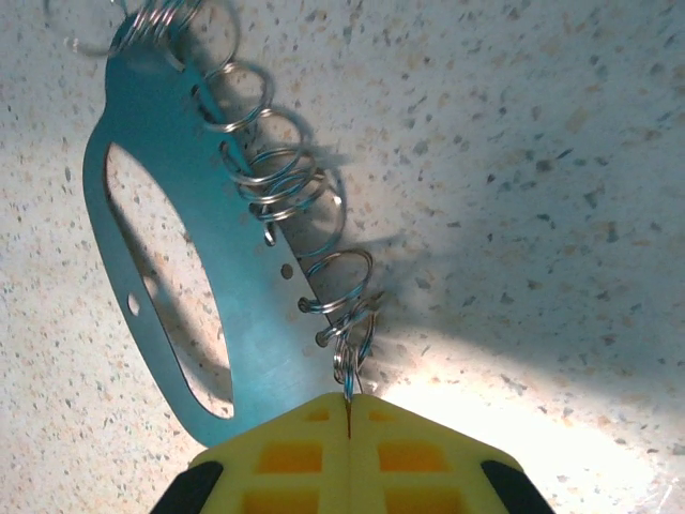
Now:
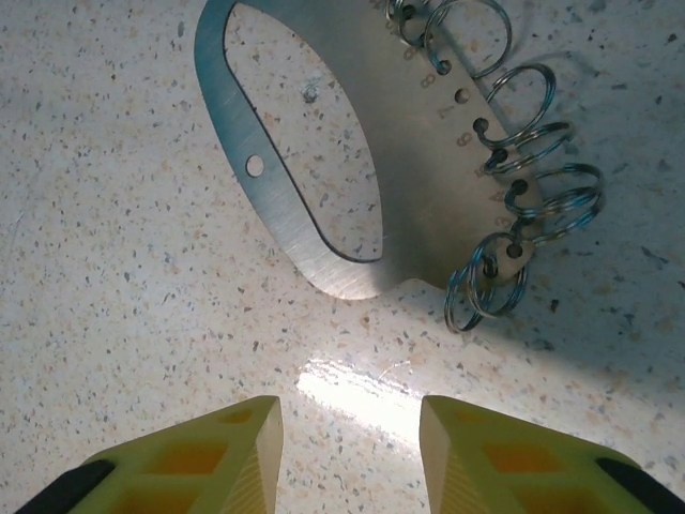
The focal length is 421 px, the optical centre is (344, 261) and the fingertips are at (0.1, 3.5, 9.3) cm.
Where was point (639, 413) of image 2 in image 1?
out of view
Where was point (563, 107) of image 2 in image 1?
[408, 243]
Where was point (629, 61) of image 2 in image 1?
[459, 200]
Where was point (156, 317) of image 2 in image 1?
[101, 440]
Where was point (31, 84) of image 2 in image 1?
out of view
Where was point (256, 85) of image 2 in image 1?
[141, 226]
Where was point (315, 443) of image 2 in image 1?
out of view
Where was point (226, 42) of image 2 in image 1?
[108, 186]
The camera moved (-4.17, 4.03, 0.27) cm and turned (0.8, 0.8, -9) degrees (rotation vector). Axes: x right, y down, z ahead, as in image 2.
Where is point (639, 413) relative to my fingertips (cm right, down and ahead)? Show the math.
Same point in image 1: out of view, so can't triangulate
Estimated depth ≈ 10.9 cm
Right of the camera ≈ 7.8 cm
Down from the camera ≈ 4.0 cm
Offset = (right, down, depth) - fingertips = (7.8, 4.0, 10.9) - (0.1, 3.5, 9.3) = (7.7, 0.5, 1.6) cm
Would closing now pinch that exact spot? no
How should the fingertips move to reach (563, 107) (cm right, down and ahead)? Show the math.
Same point in image 1: (408, 243)
Lens distortion: small
Without the rotation = (408, 243) rotated by (-0.8, -0.8, 9) degrees = (404, 259)
Disparity in x = 404 - 563 = -159 px
Pixels from centre = 404 - 344 = 60 px
Depth = (focal length × move right - pixels from centre × move ahead) / disparity = (421 × (-4.17) - 60 × 0.27) / (-159) = (-1755.57 - 16.2) / (-159) = -1771.77 / (-159) = 11.1 cm
Right of the camera = (x - centre x) × depth / focal length = (563 - 344) × 11.1 / 421 = 5.8 cm
Down from the camera = (y - centre y) × depth / focal length = (107 - 261) × 11.1 / 421 = -4.1 cm
Offset = (right, down, depth) - fingertips = (5.8, -4.1, 11.1) - (0.1, 3.5, 9.3) = (5.7, -7.6, 1.8) cm
Would closing now pinch that exact spot? no
